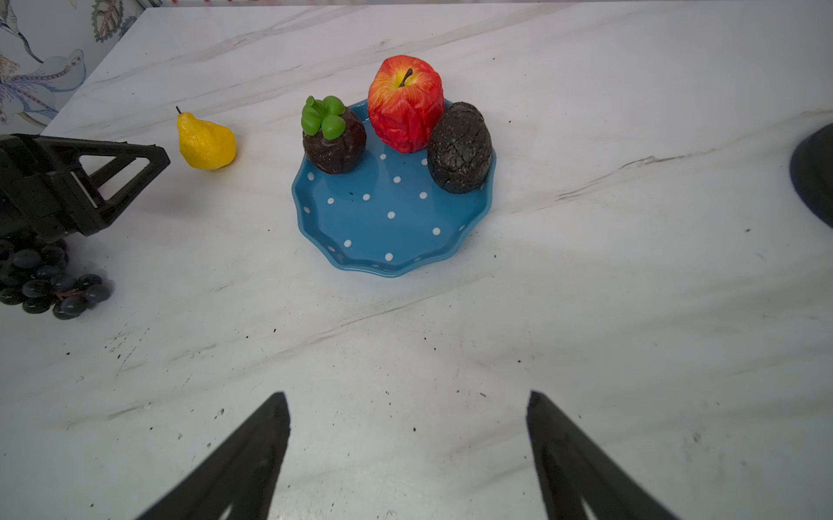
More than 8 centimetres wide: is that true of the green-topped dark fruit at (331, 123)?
No
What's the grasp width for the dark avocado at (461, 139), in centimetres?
5.2 centimetres
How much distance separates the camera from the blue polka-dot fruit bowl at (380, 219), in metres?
0.279 metres
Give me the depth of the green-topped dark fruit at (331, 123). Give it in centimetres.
25.6 centimetres
